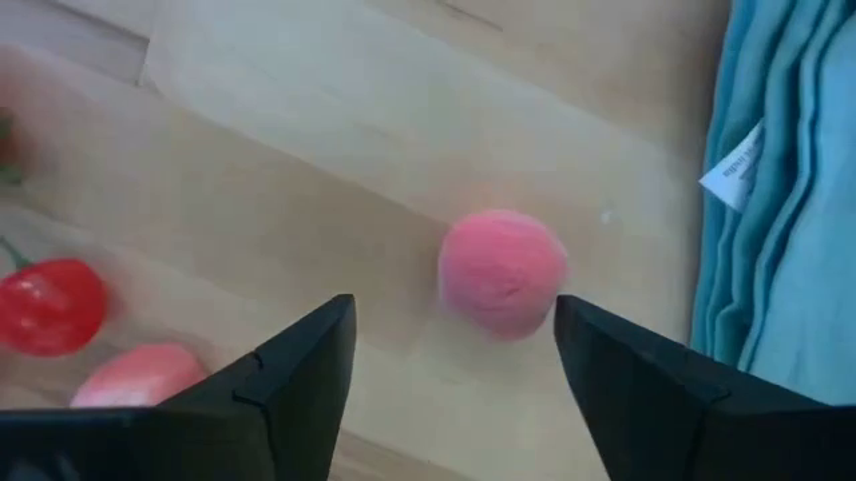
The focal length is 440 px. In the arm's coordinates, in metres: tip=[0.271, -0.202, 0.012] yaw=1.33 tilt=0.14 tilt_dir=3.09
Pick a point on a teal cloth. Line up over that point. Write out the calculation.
Teal cloth: pixel (804, 360)
Spot straight below the gripper: (468, 312)
Error right in the picture: about 0.095 m
Error up in the picture: about -0.017 m
Picture right, in the arm's axes = (cos(yaw), sin(yaw)) = (cos(1.33), sin(1.33)) = (0.238, 0.971)
Picture up, in the arm's axes = (-sin(yaw), cos(yaw)) = (-0.971, 0.238)
Move = error right * picture right + error up * picture up = 0.095 * (0.238, 0.971) + (-0.017) * (-0.971, 0.238) = (0.039, 0.088) m
Target = tip + move = (0.271, -0.202) + (0.039, 0.088) = (0.310, -0.114) m
Distance to move = sqrt(0.039^2 + 0.088^2) = 0.096 m
Already lined up (within 0.02 m)? 0.096 >= 0.02, so no
